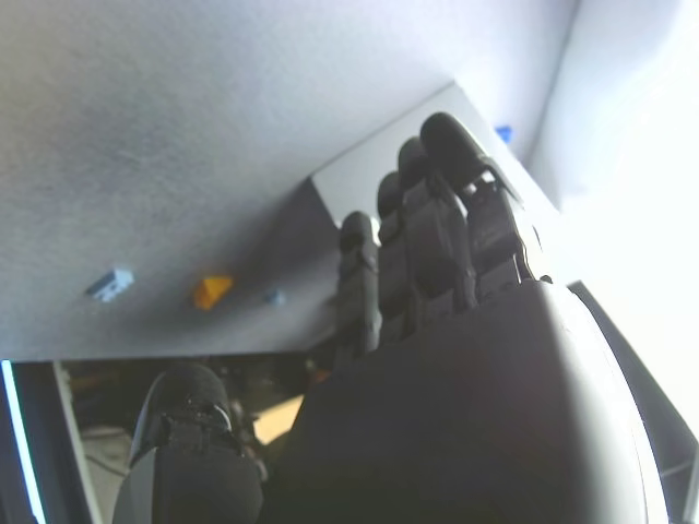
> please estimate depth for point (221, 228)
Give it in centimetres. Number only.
31.3
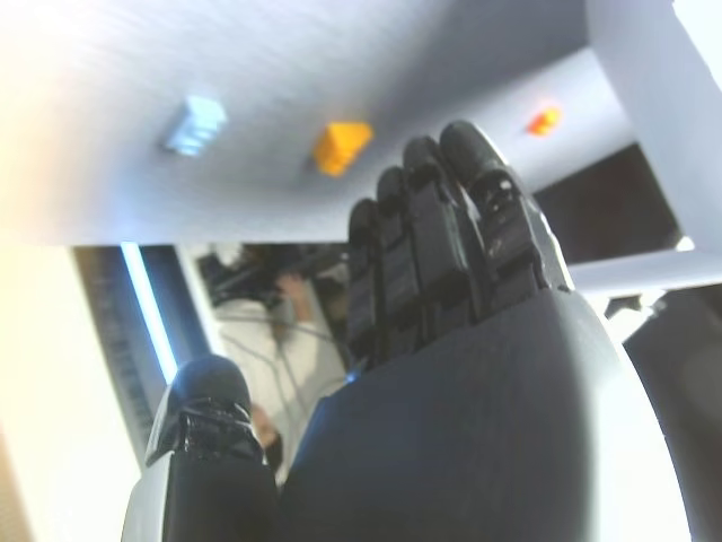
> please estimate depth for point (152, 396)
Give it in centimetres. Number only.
45.0
